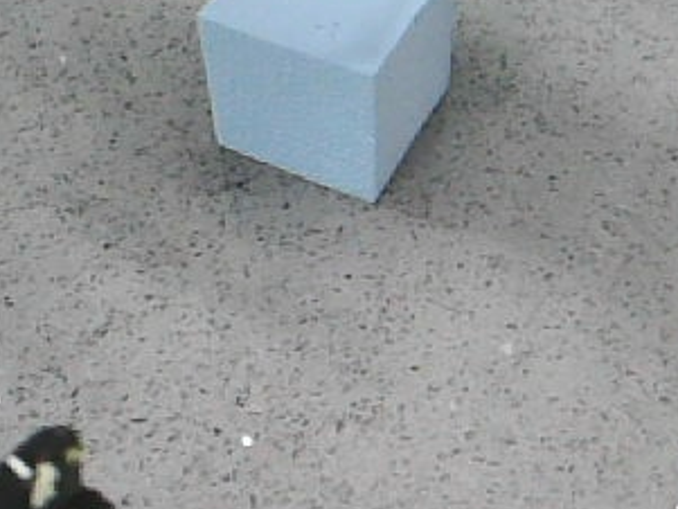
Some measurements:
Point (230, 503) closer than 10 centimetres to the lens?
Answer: no
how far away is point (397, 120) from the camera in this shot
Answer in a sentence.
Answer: Looking through the camera, point (397, 120) is about 34.6 centimetres away.
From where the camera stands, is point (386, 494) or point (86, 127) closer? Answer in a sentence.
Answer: In the comparison between point (386, 494) and point (86, 127), the closer to the camera is point (386, 494).
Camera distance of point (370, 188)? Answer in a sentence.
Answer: The distance from the camera to point (370, 188) comes out to 35.2 centimetres.
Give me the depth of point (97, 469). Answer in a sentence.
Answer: From the look of it, point (97, 469) is 30.6 centimetres from the camera.
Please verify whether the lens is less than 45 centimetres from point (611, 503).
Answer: yes
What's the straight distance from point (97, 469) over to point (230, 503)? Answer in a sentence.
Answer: The distance from point (97, 469) to point (230, 503) is 3.8 centimetres.
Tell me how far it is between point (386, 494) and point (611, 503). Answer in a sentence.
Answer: Point (611, 503) lies at a distance from point (386, 494) of about 6.0 centimetres.
